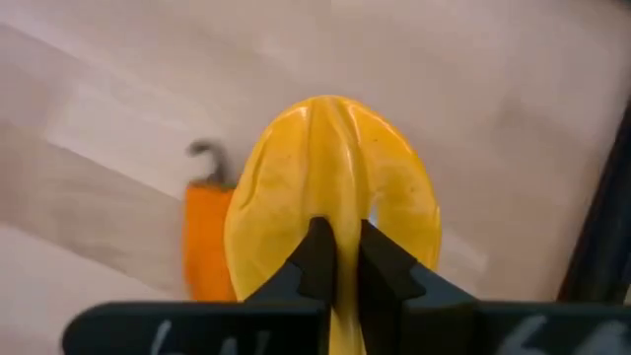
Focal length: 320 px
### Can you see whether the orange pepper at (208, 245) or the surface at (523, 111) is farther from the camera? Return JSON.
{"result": "surface at (523, 111)"}

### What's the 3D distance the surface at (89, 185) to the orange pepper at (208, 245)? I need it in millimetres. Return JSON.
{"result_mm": 70}

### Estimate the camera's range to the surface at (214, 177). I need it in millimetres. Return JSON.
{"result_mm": 171}

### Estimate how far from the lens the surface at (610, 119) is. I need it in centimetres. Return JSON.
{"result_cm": 19.8}

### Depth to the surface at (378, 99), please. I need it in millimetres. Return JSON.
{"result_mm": 182}

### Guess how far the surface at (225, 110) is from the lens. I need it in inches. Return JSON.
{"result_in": 6.8}

